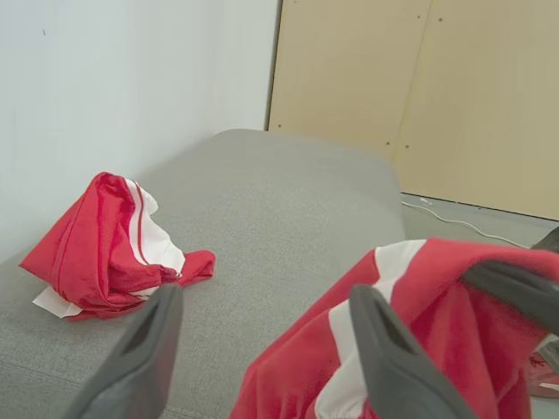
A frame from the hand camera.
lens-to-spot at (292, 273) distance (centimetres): 53.2
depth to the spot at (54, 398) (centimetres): 37.9
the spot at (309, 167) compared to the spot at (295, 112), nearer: spot at (309, 167)
